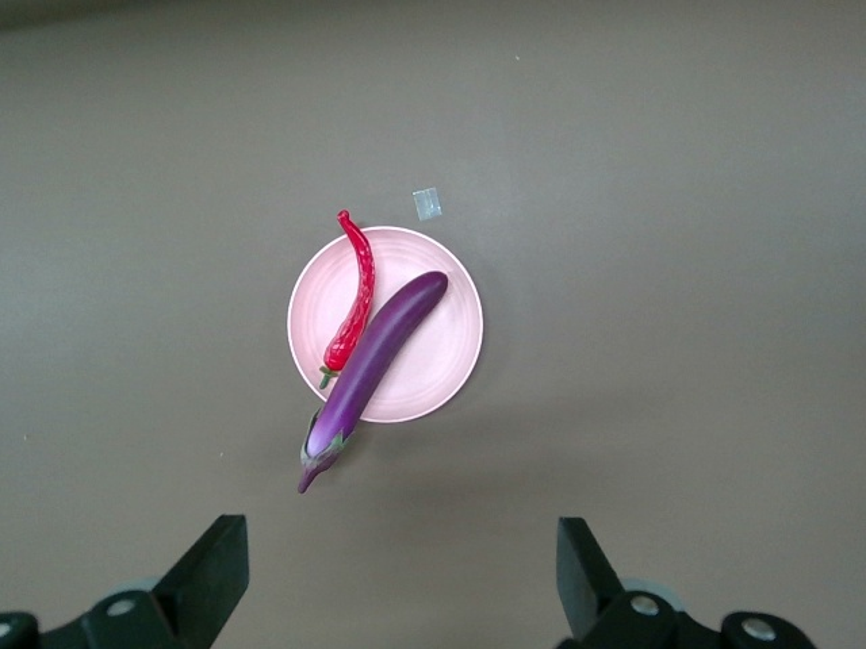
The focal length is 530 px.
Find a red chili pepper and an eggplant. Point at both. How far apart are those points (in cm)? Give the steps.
Red chili pepper: pixel (341, 348), depth ≈ 52.9 cm
Eggplant: pixel (403, 311), depth ≈ 50.8 cm
Offset across the image ≈ 7.3 cm
Depth offset = 52.9 − 50.8 = 2.1 cm
Distance = √(offset across the image² + depth offset²) = √(7.3² + 2.1²) = 7.6 cm
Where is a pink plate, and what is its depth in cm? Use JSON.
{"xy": [430, 368], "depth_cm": 53.7}
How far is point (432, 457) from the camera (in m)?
0.554
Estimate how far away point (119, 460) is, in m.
0.574
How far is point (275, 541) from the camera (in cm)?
56.9
